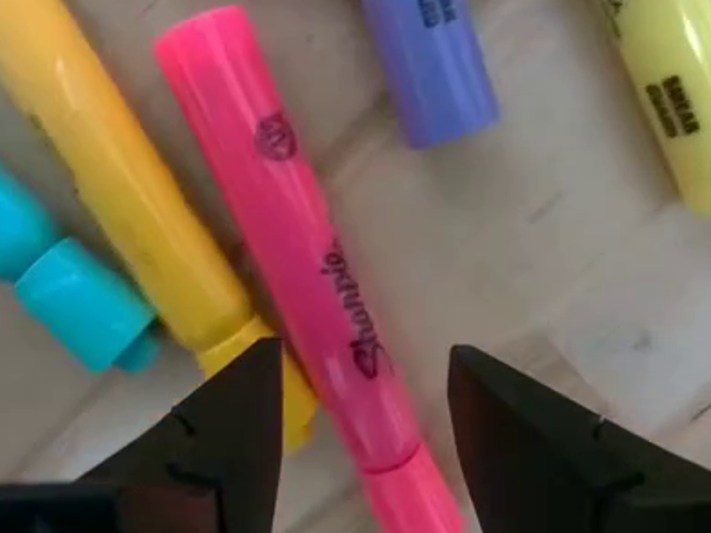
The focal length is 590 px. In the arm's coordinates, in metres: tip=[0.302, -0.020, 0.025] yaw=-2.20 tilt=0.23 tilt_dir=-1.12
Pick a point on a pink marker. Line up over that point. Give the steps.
Pink marker: pixel (313, 270)
Going straight down, the gripper lands at: (369, 360)
Gap right in the image ≈ -0.011 m
Gap up in the image ≈ 0.018 m
Image right, in the arm's axes = (cos(yaw), sin(yaw)) = (cos(-2.20), sin(-2.20)) = (-0.589, -0.808)
Image up, in the arm's axes = (-sin(yaw), cos(yaw)) = (0.808, -0.589)
Move = gap right × image right + gap up × image up = -0.011 × (-0.589, -0.808) + 0.018 × (0.808, -0.589) = (0.021, -0.002) m
New position = tip + move = (0.302, -0.020) + (0.021, -0.002) = (0.323, -0.022) m
Length of the move = √(0.021² + (-0.002)²) = 0.021 m
Lined up before moving (within 0.02 m)? 0.021 ≥ 0.02, so no
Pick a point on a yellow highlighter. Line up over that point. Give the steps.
Yellow highlighter: pixel (97, 170)
Going straight down, the gripper lands at: (369, 360)
Gap right in the image ≈ -0.049 m
Gap up in the image ≈ 0.037 m
Image right, in the arm's axes = (cos(yaw), sin(yaw)) = (cos(-2.20), sin(-2.20)) = (-0.589, -0.808)
Image up, in the arm's axes = (-sin(yaw), cos(yaw)) = (0.808, -0.589)
Move = gap right × image right + gap up × image up = -0.049 × (-0.589, -0.808) + 0.037 × (0.808, -0.589) = (0.059, 0.018) m
New position = tip + move = (0.302, -0.020) + (0.059, 0.018) = (0.361, -0.002) m
Length of the move = √(0.059² + 0.018²) = 0.062 m
Lined up before moving (within 0.02 m)? 0.062 ≥ 0.02, so no
